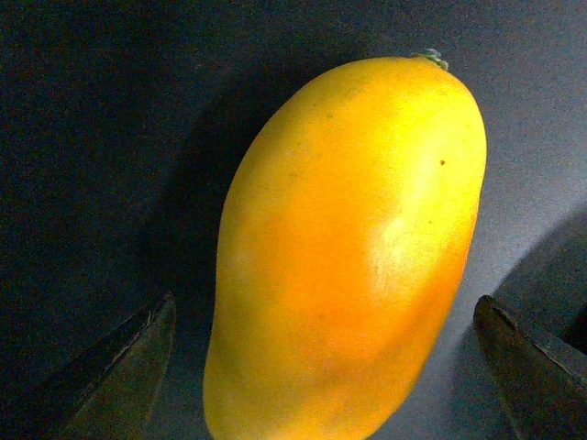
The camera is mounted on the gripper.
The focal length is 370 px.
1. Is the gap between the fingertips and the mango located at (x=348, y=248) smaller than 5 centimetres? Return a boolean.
True
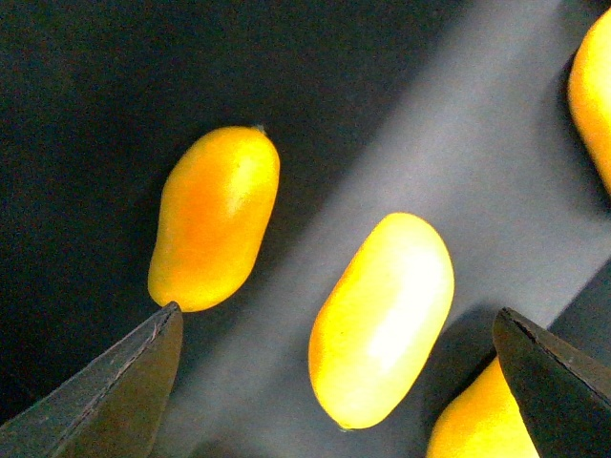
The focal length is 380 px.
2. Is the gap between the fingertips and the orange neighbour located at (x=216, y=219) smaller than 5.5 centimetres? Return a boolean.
False
